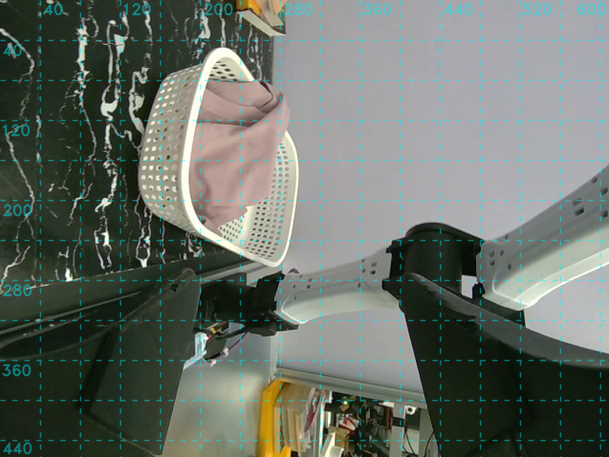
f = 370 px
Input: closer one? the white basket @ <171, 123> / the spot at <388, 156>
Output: The white basket @ <171, 123>
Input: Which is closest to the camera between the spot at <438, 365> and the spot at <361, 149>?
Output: The spot at <438, 365>
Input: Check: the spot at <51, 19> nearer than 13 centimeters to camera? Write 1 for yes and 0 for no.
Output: 0
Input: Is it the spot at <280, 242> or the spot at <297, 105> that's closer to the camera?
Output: The spot at <280, 242>
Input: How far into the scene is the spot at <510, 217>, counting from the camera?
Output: 76.9 centimeters
